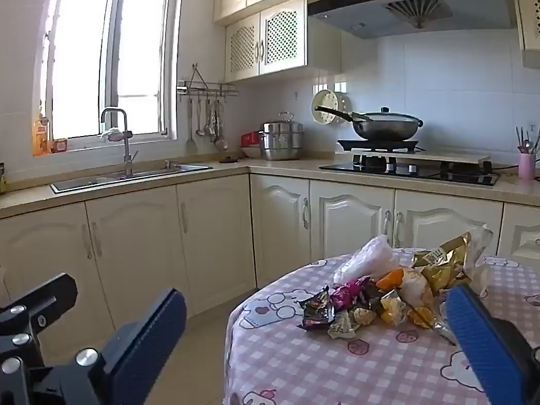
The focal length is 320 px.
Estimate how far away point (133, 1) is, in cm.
150.5
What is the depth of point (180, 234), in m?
1.344
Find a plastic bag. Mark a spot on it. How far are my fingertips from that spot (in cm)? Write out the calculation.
Where the fingertips would meet: pixel (319, 287), depth ≈ 12.9 cm
Plastic bag: pixel (377, 258), depth ≈ 45.9 cm
Ahead = object depth − fingertip depth = 45.9 − 12.9 = 33.0 cm
Right of the fingertips ≈ 8.8 cm
Down from the fingertips ≈ 4.9 cm
Distance = √(ahead² + right² + down²) = √(33.0² + 8.8² + 4.9²) = 34.5 cm
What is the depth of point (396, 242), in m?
1.181
